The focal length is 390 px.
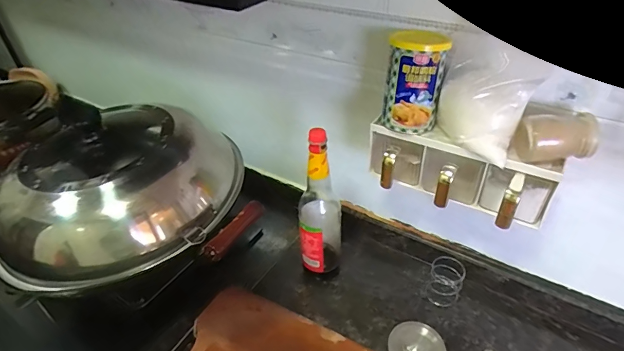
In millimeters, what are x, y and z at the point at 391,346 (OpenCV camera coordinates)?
(122, 260, 597)

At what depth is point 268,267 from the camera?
72.6cm

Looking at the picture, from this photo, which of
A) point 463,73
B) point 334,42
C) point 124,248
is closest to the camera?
point 463,73

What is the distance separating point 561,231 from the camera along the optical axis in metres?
0.588

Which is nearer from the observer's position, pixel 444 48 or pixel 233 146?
pixel 444 48

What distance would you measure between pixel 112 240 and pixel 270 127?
593 mm

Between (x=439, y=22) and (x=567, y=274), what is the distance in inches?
17.15

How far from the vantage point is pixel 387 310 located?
2.138ft

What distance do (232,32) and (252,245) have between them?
0.415m

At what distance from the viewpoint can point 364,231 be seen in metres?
0.771

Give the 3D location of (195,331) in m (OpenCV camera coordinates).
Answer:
(-0.178, 0.239, 0.602)

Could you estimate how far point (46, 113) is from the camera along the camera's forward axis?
78.8 cm

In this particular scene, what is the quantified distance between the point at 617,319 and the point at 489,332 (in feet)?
0.607

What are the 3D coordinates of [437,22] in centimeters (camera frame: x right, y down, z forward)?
(16.6, -20.1, 51.7)

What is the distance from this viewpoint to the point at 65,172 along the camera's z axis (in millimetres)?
617

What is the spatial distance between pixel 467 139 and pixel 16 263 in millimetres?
629

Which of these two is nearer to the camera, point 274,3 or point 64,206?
point 64,206

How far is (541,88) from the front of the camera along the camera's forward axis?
0.484 metres

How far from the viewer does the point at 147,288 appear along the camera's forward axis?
2.133 feet

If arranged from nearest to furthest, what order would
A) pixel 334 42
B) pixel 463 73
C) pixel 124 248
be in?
1. pixel 463 73
2. pixel 124 248
3. pixel 334 42

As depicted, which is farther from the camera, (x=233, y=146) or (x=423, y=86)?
(x=233, y=146)

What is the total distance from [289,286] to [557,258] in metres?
0.444

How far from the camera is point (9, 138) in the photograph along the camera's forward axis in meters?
0.753
